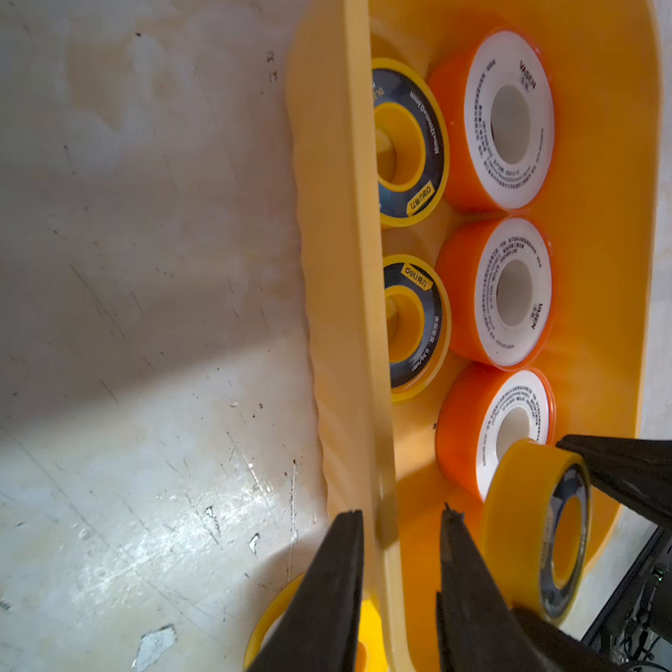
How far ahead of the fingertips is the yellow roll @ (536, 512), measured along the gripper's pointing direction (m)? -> 0.022 m
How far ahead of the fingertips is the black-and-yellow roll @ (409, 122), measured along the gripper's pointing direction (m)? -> 0.094 m
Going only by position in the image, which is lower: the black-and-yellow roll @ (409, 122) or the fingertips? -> the fingertips
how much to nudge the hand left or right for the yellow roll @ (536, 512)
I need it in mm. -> right: 47 mm
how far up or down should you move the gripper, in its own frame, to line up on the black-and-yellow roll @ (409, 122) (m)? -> up: 0.088 m
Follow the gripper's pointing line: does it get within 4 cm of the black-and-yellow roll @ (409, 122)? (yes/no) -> no
